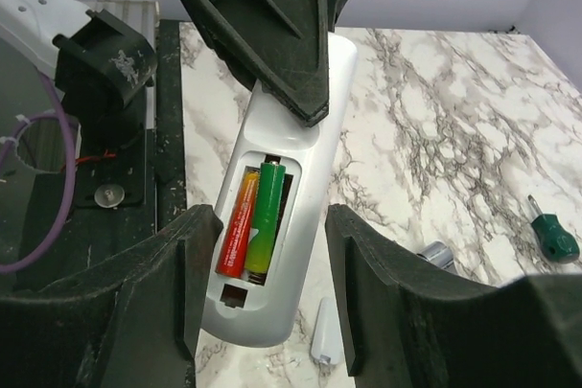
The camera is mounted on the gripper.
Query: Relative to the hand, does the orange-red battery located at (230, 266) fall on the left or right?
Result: Left.
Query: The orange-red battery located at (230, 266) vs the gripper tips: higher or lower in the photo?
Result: Lower.
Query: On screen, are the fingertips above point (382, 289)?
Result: Yes.
